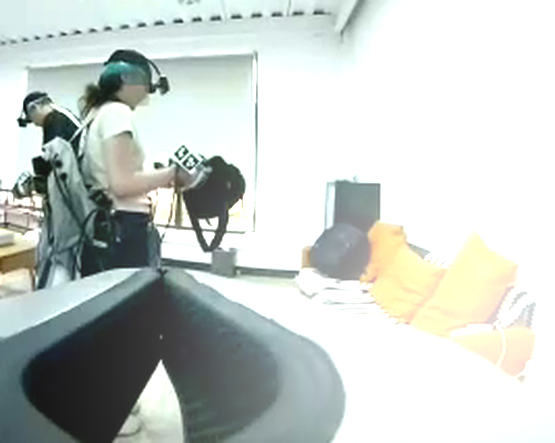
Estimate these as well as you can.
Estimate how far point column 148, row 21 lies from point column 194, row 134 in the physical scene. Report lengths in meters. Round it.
approx 1.5 m
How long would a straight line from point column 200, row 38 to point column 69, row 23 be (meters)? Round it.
Approximately 1.7 m.
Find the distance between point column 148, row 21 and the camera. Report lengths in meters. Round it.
Maybe 3.0 m.
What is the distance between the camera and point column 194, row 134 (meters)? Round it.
About 3.5 m from the camera.
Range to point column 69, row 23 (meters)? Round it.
It's roughly 2.7 m from the lens.
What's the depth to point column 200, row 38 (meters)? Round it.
It's about 3.2 m away.
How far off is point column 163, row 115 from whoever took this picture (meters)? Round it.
The depth is 3.4 m.
